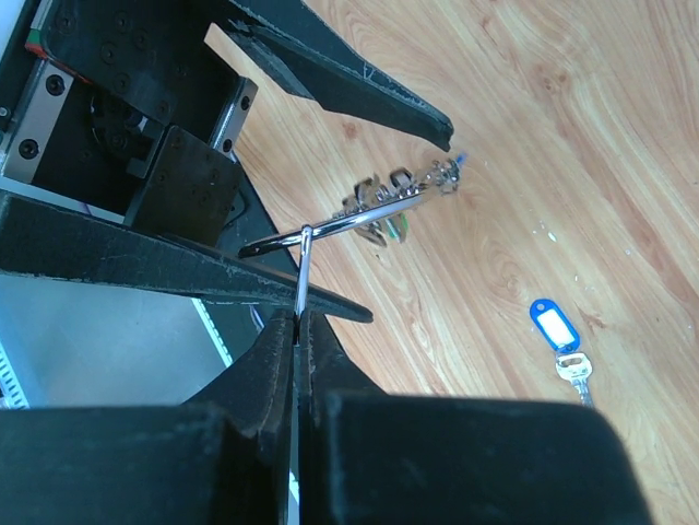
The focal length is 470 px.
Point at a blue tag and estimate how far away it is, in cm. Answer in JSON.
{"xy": [553, 323], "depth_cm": 38.5}
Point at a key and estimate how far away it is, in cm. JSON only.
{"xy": [571, 363], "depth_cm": 38.3}
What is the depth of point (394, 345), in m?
0.44
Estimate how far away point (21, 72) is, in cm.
12.9
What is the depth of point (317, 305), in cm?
15.9
